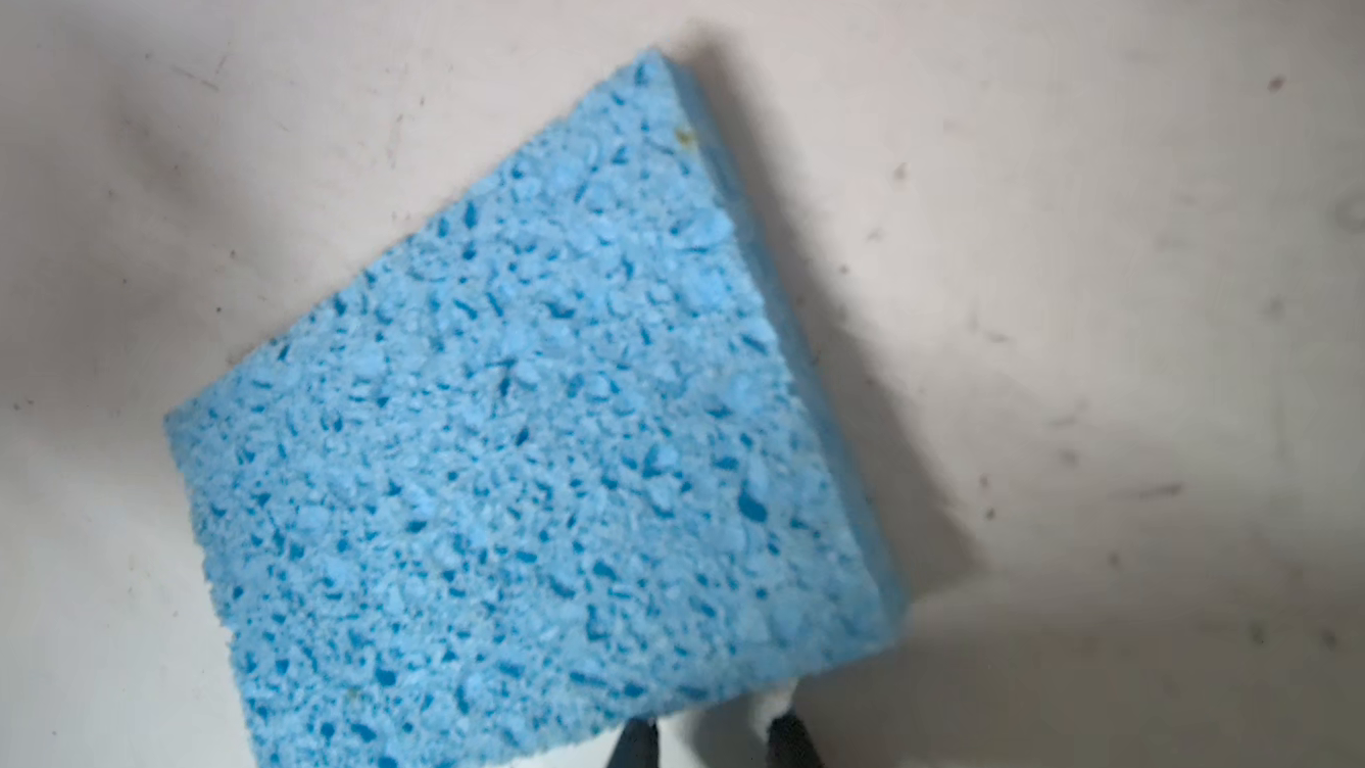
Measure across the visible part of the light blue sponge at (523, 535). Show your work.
Physical span ≈ 7.2 cm
Edges: (413, 235), (596, 734)
Span in the image = √((596 − 413)² + (734 − 235)²) = 531 px
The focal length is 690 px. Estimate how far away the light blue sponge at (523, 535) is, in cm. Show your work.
Distance = focal length × physical span / span in the image = 690 × 7.2 / 531 = 9.4 cm
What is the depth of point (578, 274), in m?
0.092
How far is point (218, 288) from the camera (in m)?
0.146
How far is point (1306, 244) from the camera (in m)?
0.073
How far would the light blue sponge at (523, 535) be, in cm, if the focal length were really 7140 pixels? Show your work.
Distance = focal length × physical span / span in the image = 7140 × 7.2 / 531 = 96.8 cm
